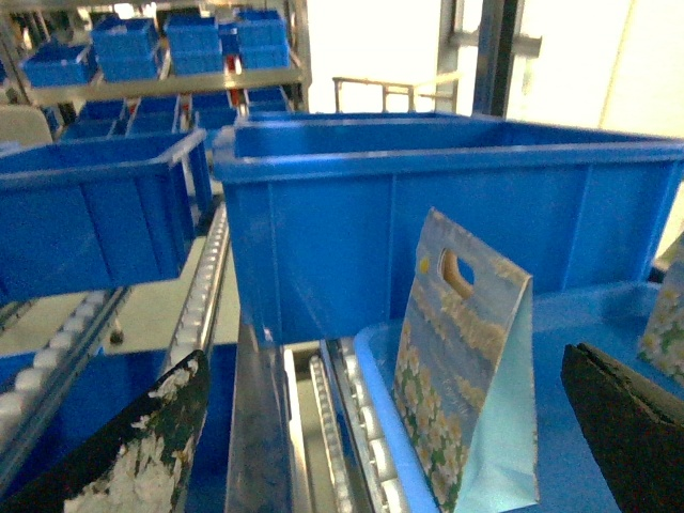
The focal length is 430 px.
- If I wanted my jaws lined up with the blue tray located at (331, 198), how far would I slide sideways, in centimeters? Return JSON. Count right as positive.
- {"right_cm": -2.3}
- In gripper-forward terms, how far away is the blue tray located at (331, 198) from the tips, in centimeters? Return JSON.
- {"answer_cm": 26.4}
